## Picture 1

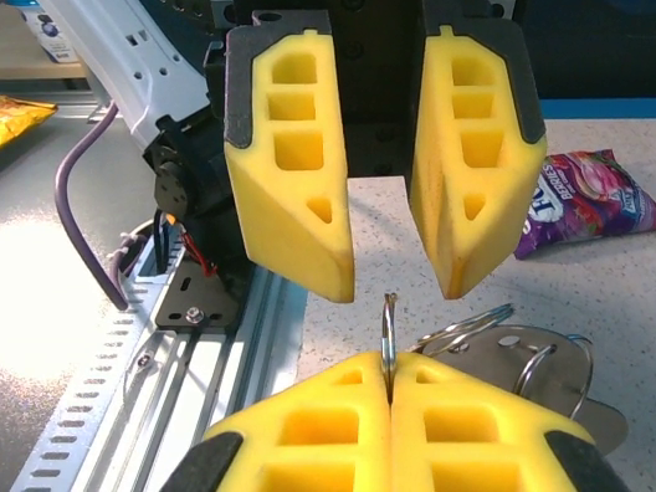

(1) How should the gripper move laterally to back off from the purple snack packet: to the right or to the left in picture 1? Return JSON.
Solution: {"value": "left"}
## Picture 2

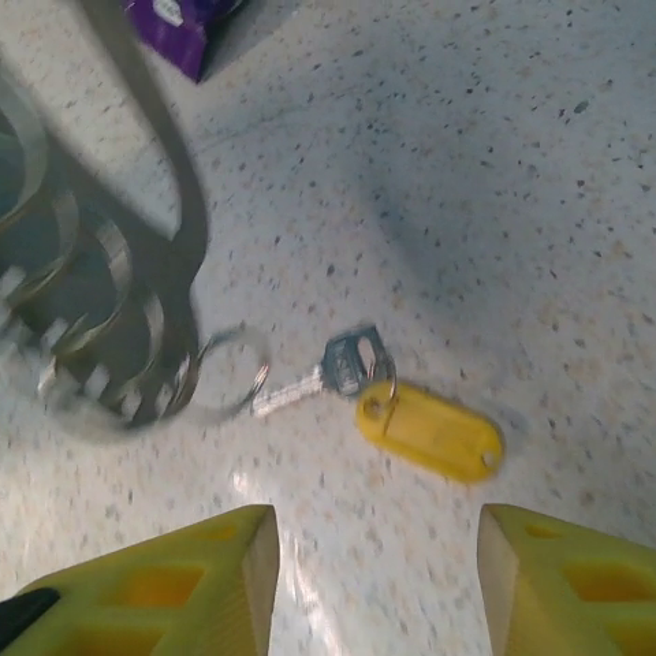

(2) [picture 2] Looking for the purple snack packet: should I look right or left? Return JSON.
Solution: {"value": "left"}
